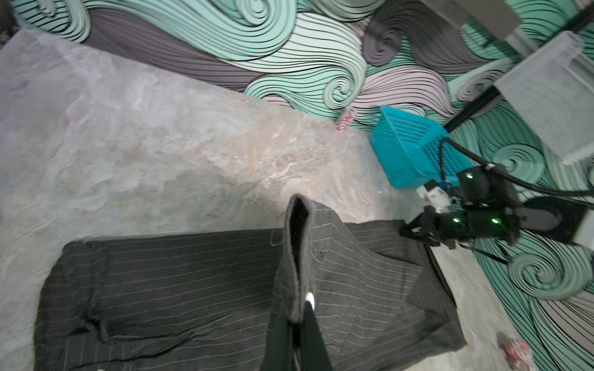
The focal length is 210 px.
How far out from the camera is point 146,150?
36.2cm

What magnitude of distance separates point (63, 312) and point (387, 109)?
2.564 feet

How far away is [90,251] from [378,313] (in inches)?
17.69

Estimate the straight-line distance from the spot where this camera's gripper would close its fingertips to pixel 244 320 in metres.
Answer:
0.24

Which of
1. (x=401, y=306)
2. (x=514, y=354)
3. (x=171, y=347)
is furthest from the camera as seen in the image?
(x=514, y=354)

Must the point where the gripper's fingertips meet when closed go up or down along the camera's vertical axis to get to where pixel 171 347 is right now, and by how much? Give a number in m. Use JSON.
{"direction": "down", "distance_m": 0.124}

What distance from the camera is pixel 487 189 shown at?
0.38 meters

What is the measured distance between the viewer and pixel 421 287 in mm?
464

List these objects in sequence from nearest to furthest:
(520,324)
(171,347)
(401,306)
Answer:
(171,347) < (401,306) < (520,324)

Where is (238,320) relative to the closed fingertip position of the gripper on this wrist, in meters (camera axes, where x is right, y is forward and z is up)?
(-0.075, 0.197, -0.120)

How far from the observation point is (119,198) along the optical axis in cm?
30.9

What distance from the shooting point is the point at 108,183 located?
12.26 inches

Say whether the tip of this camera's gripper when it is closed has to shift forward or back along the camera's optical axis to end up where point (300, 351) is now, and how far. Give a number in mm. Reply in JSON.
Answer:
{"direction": "back", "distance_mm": 28}

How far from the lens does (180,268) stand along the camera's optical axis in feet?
0.95

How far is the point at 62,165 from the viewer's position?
0.30 meters

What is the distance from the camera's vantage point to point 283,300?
0.291 feet

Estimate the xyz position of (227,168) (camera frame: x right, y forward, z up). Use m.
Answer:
(-0.130, 0.411, 0.038)

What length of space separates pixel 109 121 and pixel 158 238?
226 mm

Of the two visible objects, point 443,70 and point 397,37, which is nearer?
point 397,37

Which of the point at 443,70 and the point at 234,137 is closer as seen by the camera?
the point at 234,137

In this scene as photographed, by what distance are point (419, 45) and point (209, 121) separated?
58.3 centimetres

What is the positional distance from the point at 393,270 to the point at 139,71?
673 millimetres

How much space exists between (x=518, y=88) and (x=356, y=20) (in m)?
0.49

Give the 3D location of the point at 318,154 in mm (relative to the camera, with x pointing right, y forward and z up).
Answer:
(68, 555, 88)

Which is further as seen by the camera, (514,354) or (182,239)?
(514,354)

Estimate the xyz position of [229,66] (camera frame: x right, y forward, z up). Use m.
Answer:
(-0.161, 0.523, 0.292)

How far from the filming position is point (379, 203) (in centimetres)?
55.9
